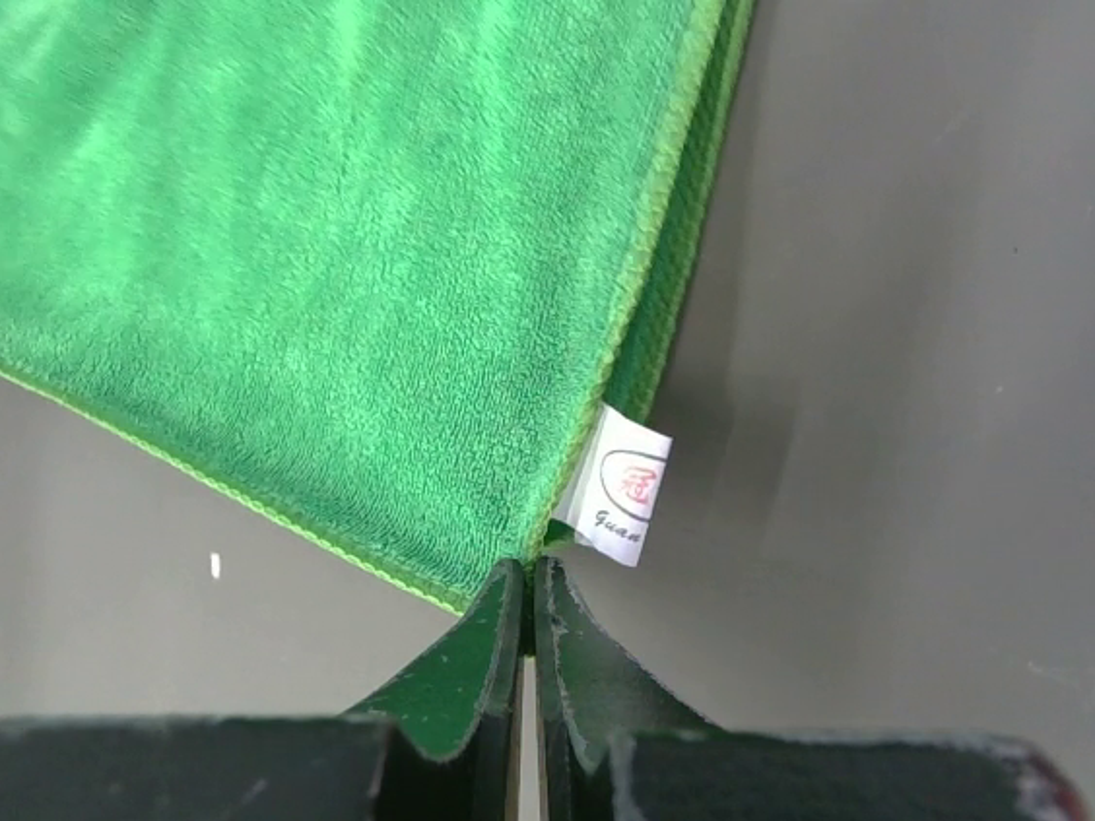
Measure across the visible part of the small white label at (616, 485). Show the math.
Physical size ≈ 1.8 cm
Endpoints: (576, 468), (655, 502)
Apparent size = √((655 − 576)² + (502 − 468)²) = 86 px
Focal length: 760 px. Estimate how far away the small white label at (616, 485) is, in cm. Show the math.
Depth = focal length × physical size ÷ apparent size = 760 × 1.8 ÷ 86 = 15.9 cm
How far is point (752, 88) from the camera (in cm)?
13.7
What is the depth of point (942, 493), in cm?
13.5
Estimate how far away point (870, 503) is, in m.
0.140
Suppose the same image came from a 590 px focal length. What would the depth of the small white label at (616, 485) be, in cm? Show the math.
Depth = focal length × physical size ÷ apparent size = 590 × 1.8 ÷ 86 = 12.3 cm
